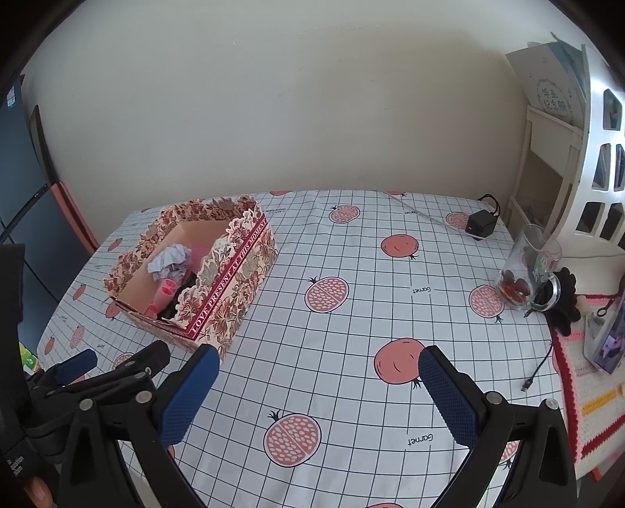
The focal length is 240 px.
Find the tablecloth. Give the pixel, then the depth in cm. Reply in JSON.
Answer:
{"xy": [352, 324], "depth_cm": 32.7}

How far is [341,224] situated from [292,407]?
356 mm

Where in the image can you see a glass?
[527,270]

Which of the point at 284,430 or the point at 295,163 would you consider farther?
the point at 295,163

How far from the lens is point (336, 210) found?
523 mm

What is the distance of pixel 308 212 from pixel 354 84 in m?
0.34

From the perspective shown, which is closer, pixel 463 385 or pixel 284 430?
pixel 463 385

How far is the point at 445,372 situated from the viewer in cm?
8.1

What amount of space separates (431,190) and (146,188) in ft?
3.44

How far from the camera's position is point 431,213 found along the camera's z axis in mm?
479

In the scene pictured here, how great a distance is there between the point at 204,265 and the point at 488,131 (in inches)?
26.59

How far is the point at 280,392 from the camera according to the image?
10.72 inches

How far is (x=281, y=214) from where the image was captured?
541 millimetres

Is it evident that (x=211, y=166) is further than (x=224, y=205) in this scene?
Yes

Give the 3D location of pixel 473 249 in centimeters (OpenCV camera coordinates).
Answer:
(30.2, -5.0, 39.0)

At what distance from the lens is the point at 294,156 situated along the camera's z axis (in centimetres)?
59.9

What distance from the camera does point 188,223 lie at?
0.45m

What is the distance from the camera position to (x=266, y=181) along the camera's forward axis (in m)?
0.67

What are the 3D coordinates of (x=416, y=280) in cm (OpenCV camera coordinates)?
(16.0, 0.8, 36.2)
